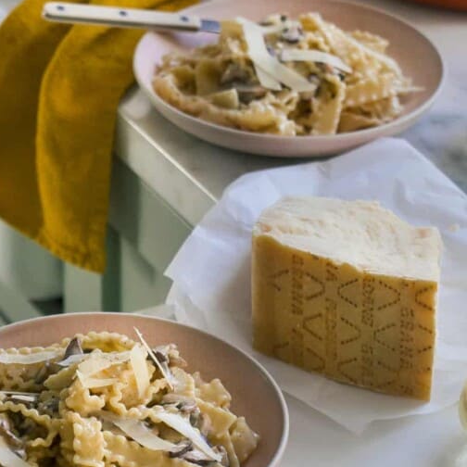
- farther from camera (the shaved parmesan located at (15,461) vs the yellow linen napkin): yellow linen napkin
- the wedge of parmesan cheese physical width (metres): 0.11
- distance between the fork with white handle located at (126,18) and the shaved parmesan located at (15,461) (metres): 0.51
